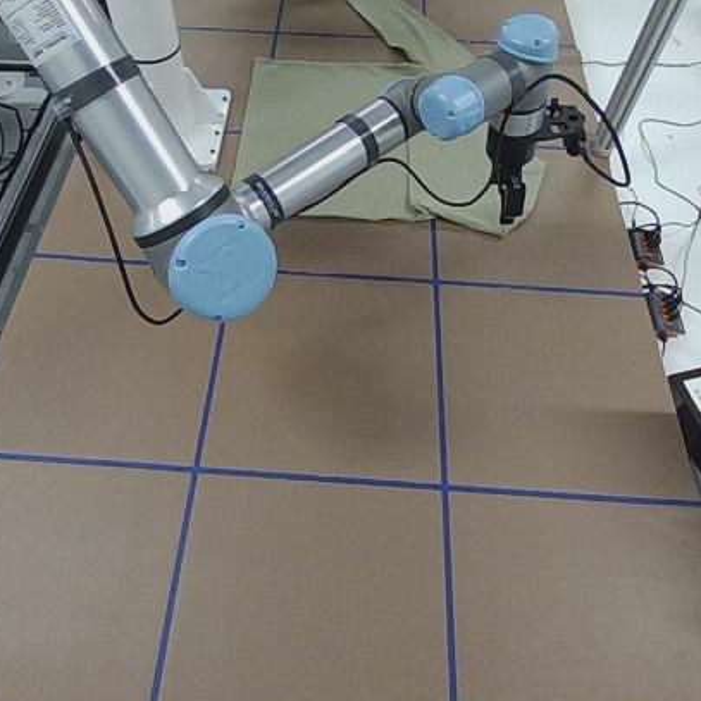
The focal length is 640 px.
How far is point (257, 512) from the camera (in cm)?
98.5
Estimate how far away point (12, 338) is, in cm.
116.2
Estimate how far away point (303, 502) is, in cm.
99.7
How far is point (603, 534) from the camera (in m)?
0.967
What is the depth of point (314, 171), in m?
0.850
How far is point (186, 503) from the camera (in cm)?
99.6
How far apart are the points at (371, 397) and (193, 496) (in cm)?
33.5
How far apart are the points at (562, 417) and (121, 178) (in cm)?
82.4
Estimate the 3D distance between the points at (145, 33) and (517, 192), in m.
0.769
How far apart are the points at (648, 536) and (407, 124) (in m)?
0.718
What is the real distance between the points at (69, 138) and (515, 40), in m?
0.542
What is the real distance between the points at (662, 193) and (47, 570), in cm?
150.0
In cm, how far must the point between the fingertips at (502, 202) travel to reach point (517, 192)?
11.6
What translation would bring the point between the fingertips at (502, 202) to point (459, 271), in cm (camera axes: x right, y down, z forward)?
-2.9, 10.9, 19.4
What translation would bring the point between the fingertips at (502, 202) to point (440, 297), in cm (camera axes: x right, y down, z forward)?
-7.3, 16.0, 15.9
